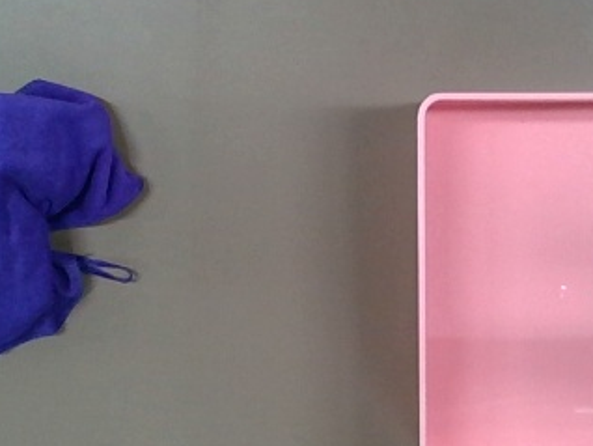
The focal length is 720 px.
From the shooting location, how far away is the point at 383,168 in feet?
1.801

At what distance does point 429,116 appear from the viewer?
0.534m

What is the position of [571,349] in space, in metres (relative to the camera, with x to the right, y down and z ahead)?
(0.221, 0.103, 0.559)

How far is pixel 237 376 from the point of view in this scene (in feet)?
1.953

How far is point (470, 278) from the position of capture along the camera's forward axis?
0.556m

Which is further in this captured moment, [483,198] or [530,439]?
[530,439]

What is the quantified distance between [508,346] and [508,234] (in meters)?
0.092

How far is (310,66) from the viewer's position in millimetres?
540

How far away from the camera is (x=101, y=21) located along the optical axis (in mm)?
550

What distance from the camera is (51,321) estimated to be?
0.585 meters

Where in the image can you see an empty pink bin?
[429, 327]

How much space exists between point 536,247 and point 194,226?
26.6 centimetres

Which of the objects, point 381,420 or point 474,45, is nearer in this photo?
point 474,45

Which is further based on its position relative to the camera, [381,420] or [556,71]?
[381,420]

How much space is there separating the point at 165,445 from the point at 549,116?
0.407m

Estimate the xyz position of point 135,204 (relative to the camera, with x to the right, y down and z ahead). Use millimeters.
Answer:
(-122, -14, 576)

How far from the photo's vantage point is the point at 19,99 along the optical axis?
540 millimetres

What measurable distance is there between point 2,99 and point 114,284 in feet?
0.523
